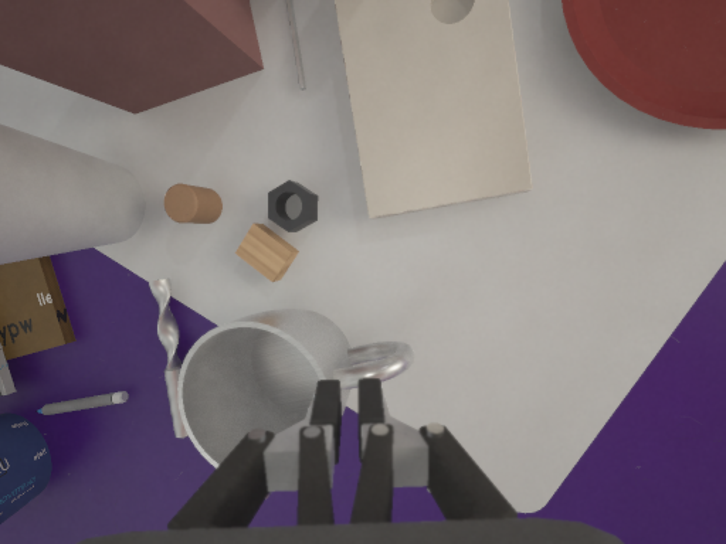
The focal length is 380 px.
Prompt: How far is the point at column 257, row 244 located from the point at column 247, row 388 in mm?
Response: 89 mm.

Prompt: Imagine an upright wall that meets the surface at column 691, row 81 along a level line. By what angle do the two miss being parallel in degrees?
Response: 90°.

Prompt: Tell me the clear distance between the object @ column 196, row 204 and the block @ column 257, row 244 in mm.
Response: 26 mm.

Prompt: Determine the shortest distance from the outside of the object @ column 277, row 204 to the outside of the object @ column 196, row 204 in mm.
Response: 38 mm.

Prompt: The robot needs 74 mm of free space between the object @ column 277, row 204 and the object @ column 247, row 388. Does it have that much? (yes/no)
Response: No.

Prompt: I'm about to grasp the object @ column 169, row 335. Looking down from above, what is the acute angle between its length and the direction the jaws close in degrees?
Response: 84°.

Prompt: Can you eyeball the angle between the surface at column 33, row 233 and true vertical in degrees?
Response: 7°.

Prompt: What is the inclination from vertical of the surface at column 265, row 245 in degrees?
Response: 89°.

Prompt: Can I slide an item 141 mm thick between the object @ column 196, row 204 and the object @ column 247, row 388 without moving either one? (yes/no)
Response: No.

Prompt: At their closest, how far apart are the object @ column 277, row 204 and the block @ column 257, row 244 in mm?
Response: 8 mm.

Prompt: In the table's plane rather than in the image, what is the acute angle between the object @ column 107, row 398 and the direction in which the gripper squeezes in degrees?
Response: 12°.

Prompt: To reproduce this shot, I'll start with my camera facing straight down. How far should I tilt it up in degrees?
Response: 14°.

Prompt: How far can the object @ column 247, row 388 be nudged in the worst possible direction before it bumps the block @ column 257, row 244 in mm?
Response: 17 mm.

